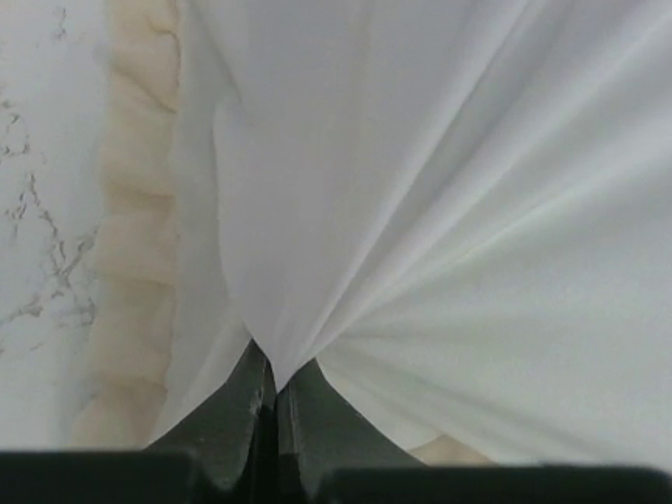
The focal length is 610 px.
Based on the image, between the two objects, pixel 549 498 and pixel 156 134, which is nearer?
pixel 549 498

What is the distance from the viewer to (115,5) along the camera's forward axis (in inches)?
12.44

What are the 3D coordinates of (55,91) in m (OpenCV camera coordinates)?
(-0.139, -0.080, 0.293)

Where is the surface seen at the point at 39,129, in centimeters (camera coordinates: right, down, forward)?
(-14.4, -6.0, 28.6)

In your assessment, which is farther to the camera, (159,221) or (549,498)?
(159,221)

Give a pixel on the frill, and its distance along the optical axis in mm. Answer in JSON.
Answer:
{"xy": [142, 161], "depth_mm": 303}

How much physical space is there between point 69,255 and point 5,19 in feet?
0.40

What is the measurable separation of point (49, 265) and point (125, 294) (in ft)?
0.12

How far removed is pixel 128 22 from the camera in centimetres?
31.6

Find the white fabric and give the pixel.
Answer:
(476, 176)

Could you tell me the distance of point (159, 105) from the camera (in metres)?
0.31

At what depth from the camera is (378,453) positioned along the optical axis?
0.08 metres

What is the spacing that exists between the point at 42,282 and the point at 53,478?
269mm

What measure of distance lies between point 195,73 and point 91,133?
0.197 ft

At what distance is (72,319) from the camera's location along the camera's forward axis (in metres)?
0.28

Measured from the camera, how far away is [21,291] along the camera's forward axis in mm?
267

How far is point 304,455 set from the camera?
0.08 meters

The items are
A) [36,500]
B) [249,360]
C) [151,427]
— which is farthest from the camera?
[151,427]

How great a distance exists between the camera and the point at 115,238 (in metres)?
0.29
